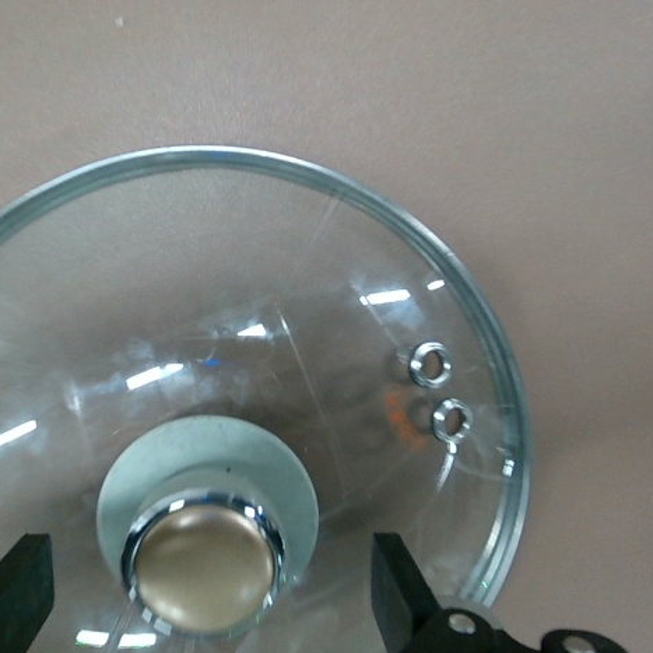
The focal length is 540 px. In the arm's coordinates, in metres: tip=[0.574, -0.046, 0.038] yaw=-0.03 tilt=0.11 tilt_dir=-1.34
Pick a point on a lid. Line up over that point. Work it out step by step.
Lid: pixel (230, 311)
Where the gripper would land: (213, 546)
Offset right in the image ≈ 0.006 m
Offset up in the image ≈ 0.066 m
Image right, in the arm's axes = (cos(yaw), sin(yaw)) = (cos(-0.03), sin(-0.03)) = (1.000, -0.030)
Image up, in the arm's axes = (-sin(yaw), cos(yaw)) = (0.030, 1.000)
Move = offset right * image right + offset up * image up = 0.006 * (1.000, -0.030) + 0.066 * (0.030, 1.000) = (0.008, 0.066) m
New position = tip + move = (0.574, -0.046) + (0.008, 0.066) = (0.582, 0.020) m
Length of the move = sqrt(0.008^2 + 0.066^2) = 0.066 m
Already lined up (within 0.02 m)? 0.066 >= 0.02, so no
